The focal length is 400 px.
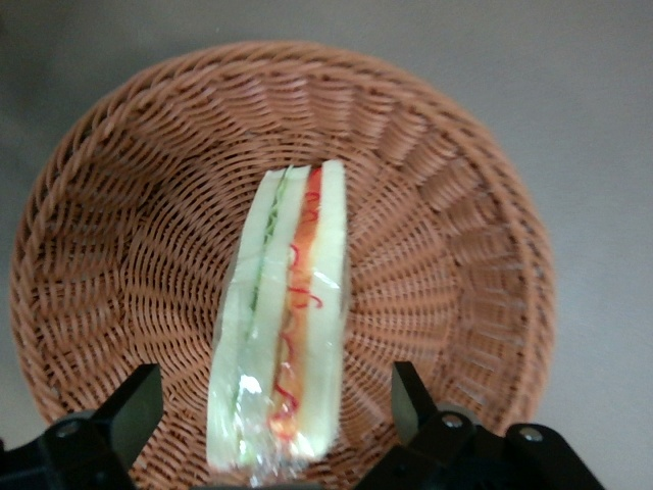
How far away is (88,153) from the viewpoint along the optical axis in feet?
0.640

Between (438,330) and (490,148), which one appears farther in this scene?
(438,330)

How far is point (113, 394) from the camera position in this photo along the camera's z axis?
0.122m

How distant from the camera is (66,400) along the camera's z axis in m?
0.233

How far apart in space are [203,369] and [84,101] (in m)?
0.187

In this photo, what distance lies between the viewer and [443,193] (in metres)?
0.223

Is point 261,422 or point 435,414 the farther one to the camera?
point 261,422

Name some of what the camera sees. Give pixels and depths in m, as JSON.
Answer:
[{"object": "basket", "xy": [122, 245], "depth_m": 0.248}, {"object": "sandwich", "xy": [287, 306], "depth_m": 0.165}]

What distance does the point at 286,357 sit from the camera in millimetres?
155

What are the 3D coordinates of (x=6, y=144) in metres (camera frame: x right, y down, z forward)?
(-0.206, -0.067, 0.251)

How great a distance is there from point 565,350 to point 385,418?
0.430ft

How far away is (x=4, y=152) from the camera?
0.252 metres

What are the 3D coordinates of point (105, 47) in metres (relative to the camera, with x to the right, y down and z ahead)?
(-0.137, -0.124, 0.240)

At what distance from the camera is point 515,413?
0.714 ft

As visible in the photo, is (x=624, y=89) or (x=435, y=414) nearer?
(x=435, y=414)

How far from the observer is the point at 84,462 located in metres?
0.088

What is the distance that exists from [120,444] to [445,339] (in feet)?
0.637

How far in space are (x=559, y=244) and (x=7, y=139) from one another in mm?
360
